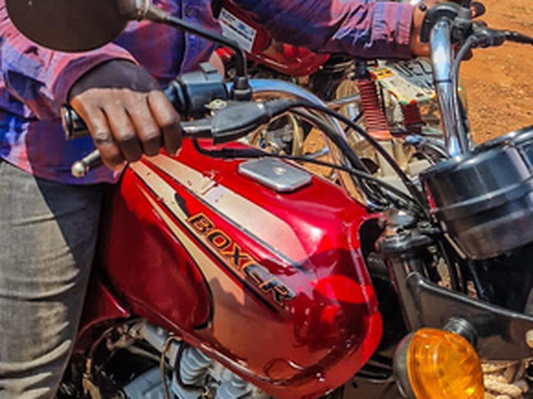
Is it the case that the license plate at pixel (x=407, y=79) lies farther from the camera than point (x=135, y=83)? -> Yes
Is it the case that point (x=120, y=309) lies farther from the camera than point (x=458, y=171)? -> Yes
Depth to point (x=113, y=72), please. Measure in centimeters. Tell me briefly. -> 161 centimeters, roughly.
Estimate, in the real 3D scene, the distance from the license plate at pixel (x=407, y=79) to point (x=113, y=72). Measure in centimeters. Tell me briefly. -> About 183 centimeters, straight-line.
